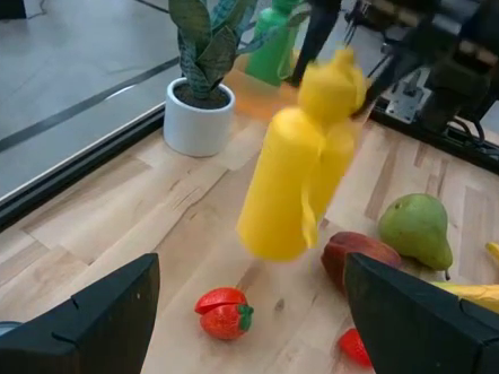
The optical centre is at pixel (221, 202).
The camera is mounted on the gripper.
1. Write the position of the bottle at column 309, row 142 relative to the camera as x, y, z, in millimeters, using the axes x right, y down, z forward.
[66, -44, 273]
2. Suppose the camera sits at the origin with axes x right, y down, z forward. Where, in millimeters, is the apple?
[135, 42, 384]
